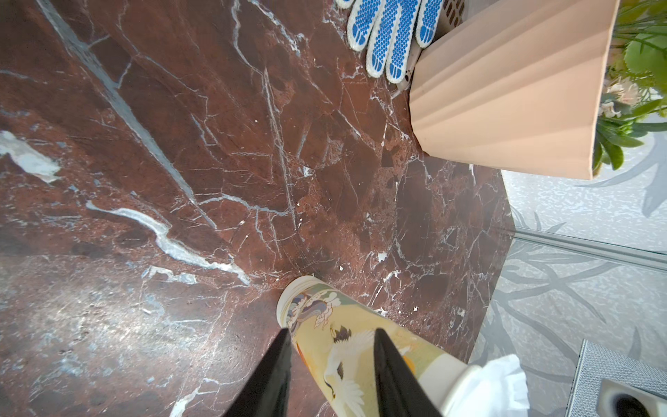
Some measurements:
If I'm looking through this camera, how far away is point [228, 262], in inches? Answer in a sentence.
In camera coordinates, point [228, 262] has a depth of 8.1 inches.
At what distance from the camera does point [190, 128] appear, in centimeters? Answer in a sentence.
The range from the camera to point [190, 128] is 17.4 centimeters.
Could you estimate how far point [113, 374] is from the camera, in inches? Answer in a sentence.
Point [113, 374] sits 6.6 inches from the camera.
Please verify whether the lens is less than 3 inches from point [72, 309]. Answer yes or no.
No
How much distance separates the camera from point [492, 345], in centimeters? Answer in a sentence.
The camera sees point [492, 345] at a depth of 70.8 centimeters.
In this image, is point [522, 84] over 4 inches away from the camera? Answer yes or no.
Yes
